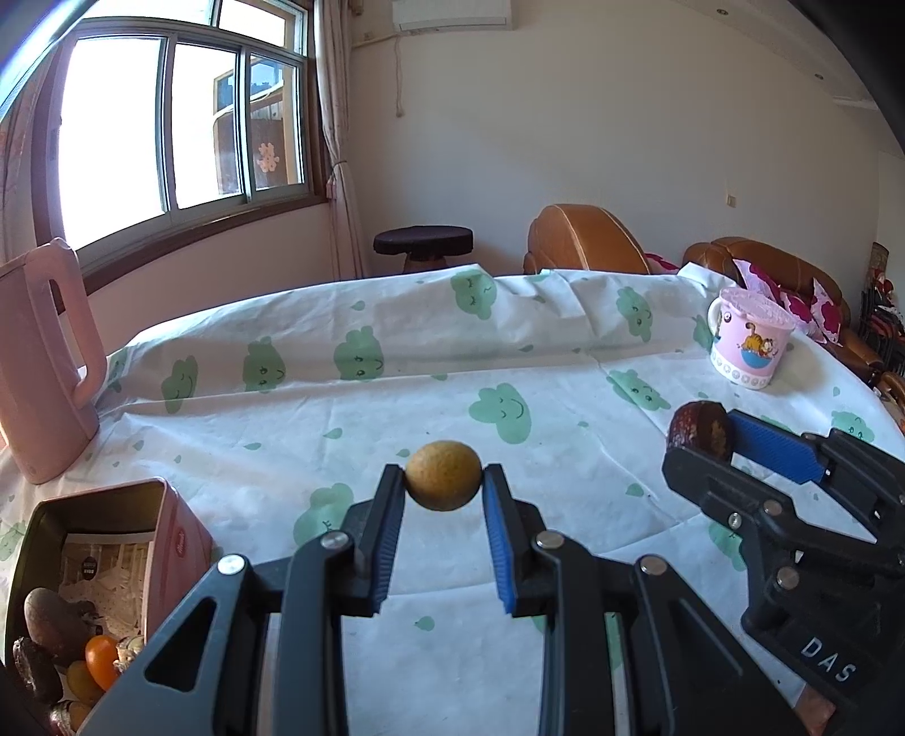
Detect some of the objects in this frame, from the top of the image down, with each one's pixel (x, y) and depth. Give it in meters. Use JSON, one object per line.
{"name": "brown leather sofa", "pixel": [563, 236], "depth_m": 1.250}
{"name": "black round stool", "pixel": [426, 248], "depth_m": 1.831}
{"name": "pink floral pillow", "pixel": [658, 265], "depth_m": 1.216}

